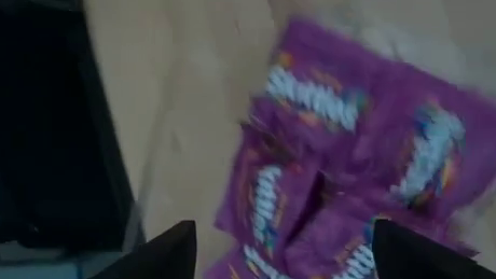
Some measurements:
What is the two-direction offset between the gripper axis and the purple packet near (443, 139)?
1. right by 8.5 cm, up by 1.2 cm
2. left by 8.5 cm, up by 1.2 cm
1
